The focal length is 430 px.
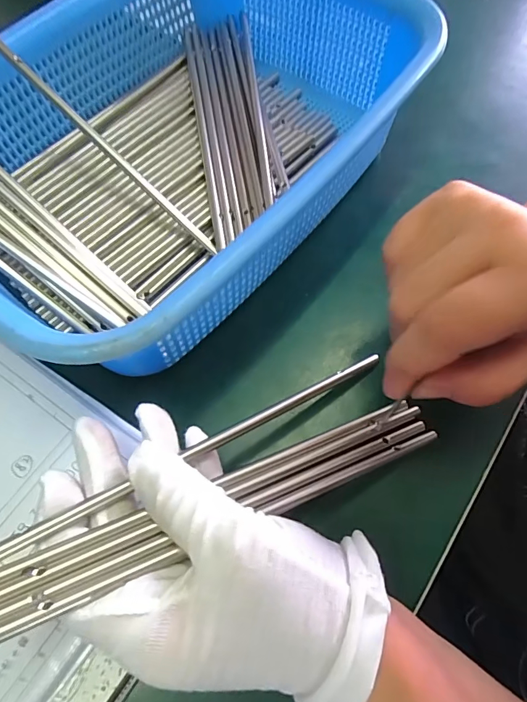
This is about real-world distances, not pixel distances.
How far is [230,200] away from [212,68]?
0.119 m

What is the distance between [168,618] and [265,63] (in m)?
0.366

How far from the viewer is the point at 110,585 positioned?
142 mm

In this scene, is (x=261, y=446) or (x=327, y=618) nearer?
(x=327, y=618)

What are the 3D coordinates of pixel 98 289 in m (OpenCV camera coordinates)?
(-0.088, -0.032, 0.230)

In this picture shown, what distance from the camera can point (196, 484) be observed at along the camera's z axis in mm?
161

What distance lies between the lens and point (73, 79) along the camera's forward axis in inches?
11.16

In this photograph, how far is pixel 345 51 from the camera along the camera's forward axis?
29.1 centimetres

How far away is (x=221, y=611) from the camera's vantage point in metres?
0.130

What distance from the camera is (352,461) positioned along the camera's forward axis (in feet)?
0.635

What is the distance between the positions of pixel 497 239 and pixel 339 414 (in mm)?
115

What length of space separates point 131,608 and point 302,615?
5.5 cm

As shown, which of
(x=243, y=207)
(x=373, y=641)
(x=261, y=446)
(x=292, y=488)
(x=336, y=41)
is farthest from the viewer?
(x=336, y=41)

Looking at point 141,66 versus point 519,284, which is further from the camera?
point 141,66

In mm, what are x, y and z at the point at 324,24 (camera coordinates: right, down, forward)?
(41, -216, 289)

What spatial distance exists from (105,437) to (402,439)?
13.6cm

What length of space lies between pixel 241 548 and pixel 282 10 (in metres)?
0.341

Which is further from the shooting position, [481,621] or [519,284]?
[481,621]

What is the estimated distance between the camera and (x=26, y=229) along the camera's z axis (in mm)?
227

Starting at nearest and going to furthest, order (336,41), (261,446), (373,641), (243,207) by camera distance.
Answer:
(373,641), (261,446), (243,207), (336,41)

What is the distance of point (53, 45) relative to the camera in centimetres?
26.4

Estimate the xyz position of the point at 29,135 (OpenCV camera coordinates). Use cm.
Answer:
(-15.0, -13.8, 28.0)

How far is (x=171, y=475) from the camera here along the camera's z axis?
16.2cm
